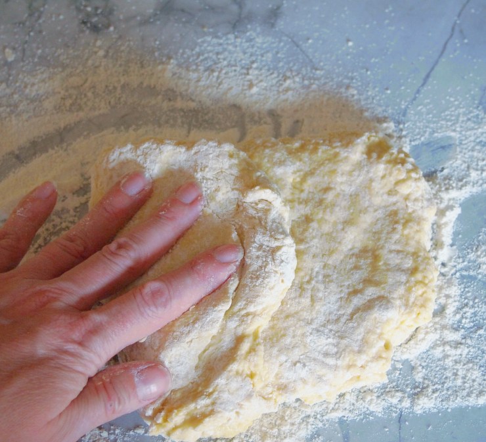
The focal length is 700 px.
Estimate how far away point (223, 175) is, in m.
0.311
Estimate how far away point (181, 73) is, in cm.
37.8
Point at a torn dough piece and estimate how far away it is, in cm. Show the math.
Location: (224, 314)
Endpoints: (203, 143), (219, 435)
Size in the image = sqrt((219 - 203)^2 + (435 - 143)^2) = 292 px
Real size ≈ 12.5 cm
Depth = focal length * real size / size in the image = 700 * 12.5 / 292 = 30.0 cm
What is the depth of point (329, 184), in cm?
33.0
